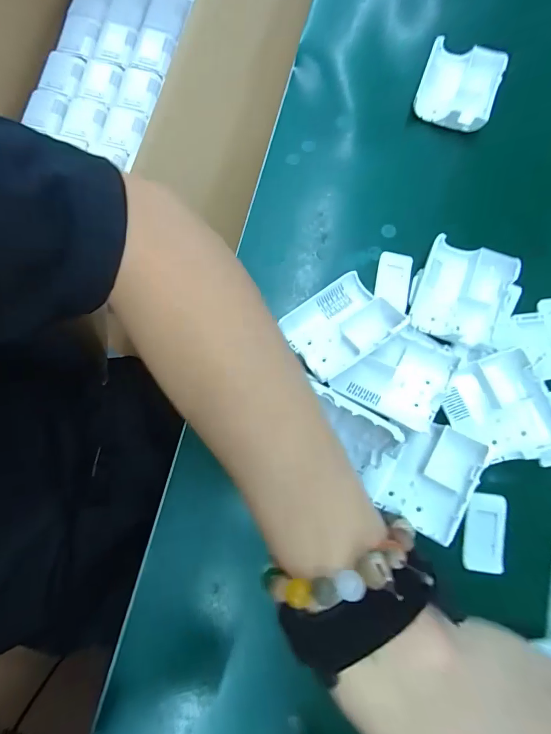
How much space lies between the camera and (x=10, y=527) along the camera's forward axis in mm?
267

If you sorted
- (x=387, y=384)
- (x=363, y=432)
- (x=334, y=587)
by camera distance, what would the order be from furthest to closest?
(x=387, y=384) > (x=363, y=432) > (x=334, y=587)

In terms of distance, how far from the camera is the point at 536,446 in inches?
12.21

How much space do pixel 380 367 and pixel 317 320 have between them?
6.3cm

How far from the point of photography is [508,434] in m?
0.316

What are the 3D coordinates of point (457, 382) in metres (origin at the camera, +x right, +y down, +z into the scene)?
(0.145, 0.011, 0.327)

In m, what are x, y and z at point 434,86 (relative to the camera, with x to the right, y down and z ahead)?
(0.149, -0.272, 0.375)

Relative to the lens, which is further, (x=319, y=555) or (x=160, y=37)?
(x=160, y=37)

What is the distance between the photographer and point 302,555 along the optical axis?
0.156 m

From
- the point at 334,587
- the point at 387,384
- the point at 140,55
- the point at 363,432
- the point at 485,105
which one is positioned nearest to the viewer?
the point at 334,587

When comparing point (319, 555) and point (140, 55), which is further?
point (140, 55)

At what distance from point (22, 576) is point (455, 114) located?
1.786ft

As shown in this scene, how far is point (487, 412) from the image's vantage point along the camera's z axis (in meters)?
0.321

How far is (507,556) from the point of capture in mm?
306

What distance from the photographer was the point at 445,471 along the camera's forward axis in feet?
0.965

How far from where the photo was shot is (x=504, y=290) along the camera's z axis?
32.4cm

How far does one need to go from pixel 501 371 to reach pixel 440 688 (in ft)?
0.737

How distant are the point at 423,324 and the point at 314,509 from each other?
21.7 cm

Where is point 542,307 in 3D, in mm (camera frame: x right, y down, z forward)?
(224, -52, 348)

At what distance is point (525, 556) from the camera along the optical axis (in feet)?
1.013

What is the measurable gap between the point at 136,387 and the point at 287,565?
31.9cm

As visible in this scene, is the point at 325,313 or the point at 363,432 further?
the point at 325,313

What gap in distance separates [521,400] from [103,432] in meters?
0.363
